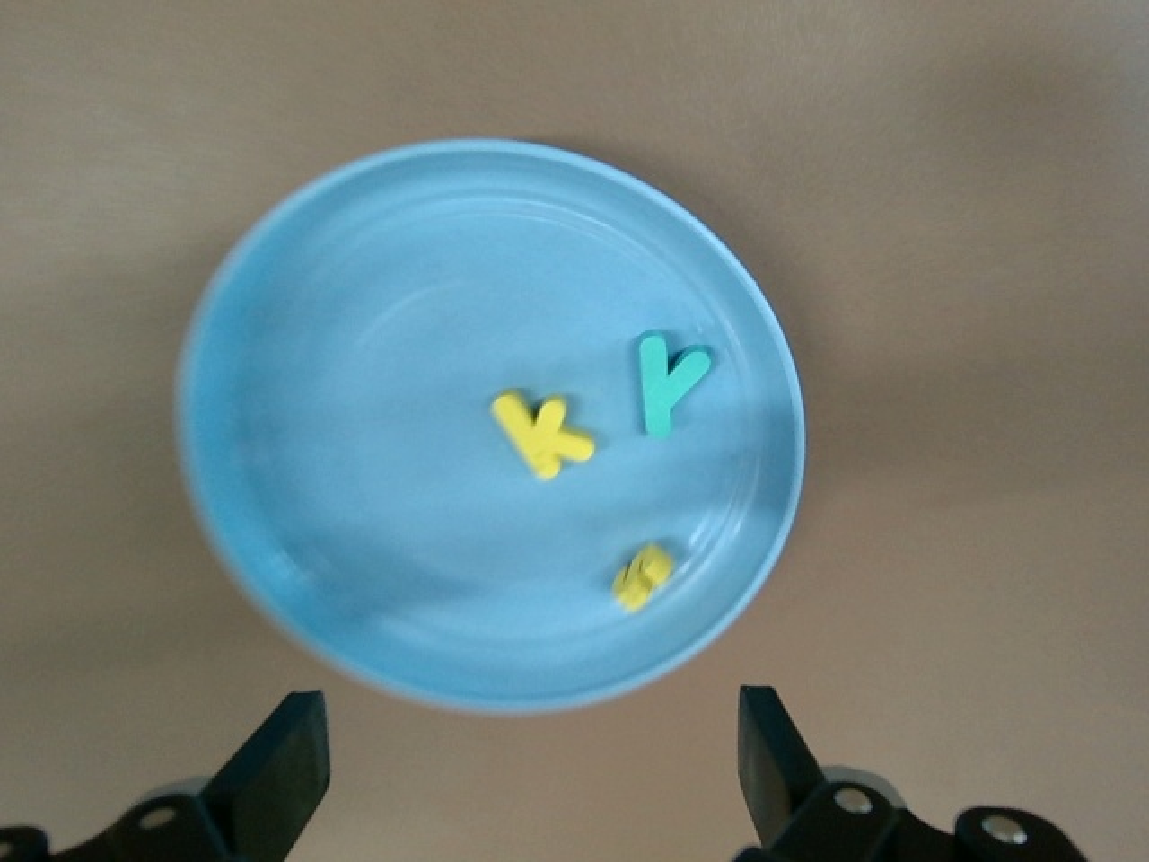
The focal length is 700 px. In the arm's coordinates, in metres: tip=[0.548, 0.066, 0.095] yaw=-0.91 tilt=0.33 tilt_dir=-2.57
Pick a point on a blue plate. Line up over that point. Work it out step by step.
Blue plate: pixel (440, 277)
Spot straight below the gripper: (557, 510)
Offset right in the picture ≈ -0.034 m
Offset up in the picture ≈ 0.082 m
Picture right, in the arm's axes = (cos(yaw), sin(yaw)) = (cos(-0.91), sin(-0.91)) = (0.614, -0.790)
Picture up, in the arm's axes = (-sin(yaw), cos(yaw)) = (0.790, 0.614)
Move = offset right · picture right + offset up · picture up = -0.034 · (0.614, -0.790) + 0.082 · (0.790, 0.614) = (0.044, 0.077) m
New position = tip + move = (0.548, 0.066) + (0.044, 0.077) = (0.592, 0.143) m
Distance to move = √(0.044² + 0.077²) = 0.089 m
Already lined up (within 0.02 m)? 0.089 ≥ 0.02, so no
